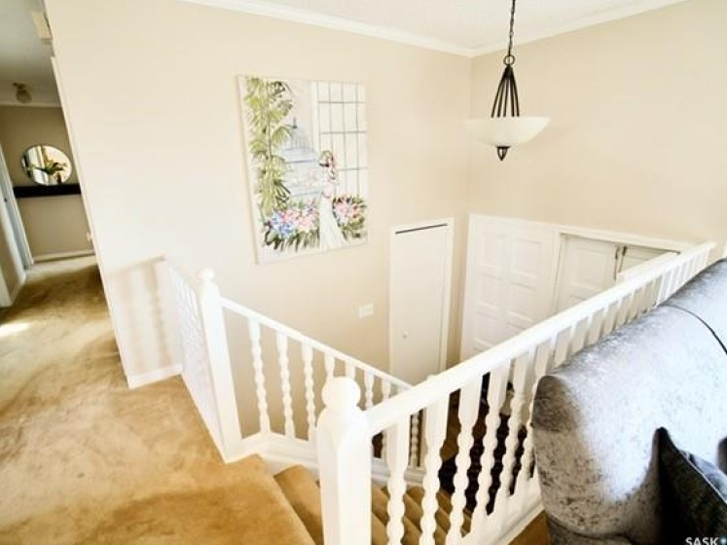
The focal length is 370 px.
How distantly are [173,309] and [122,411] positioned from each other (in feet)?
2.11

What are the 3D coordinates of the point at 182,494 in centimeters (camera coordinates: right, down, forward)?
(-81, 99, 161)

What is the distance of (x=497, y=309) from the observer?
3852 mm

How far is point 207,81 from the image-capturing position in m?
2.25

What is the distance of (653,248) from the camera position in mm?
2781

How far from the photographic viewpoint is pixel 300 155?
271 centimetres

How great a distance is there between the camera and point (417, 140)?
3.36 meters

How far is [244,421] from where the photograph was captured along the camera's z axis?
284 centimetres

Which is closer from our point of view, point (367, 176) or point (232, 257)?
point (232, 257)

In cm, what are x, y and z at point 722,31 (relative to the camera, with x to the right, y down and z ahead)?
(213, -143, 226)

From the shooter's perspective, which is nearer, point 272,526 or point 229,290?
point 272,526

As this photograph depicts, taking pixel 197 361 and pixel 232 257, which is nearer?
pixel 197 361

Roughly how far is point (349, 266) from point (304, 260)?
17.8 inches

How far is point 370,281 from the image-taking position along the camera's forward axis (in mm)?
3392

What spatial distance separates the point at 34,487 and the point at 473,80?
4.27 m

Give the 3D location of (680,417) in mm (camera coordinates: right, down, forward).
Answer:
(895, 408, 1072)

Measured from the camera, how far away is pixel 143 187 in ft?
7.03

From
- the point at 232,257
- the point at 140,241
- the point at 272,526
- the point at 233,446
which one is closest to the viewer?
the point at 272,526

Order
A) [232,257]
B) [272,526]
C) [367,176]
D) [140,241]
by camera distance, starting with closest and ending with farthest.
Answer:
[272,526]
[140,241]
[232,257]
[367,176]

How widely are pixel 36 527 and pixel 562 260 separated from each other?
379 centimetres

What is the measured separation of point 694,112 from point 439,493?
3137 millimetres

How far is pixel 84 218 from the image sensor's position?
6123 mm

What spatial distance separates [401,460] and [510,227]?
10.3 ft
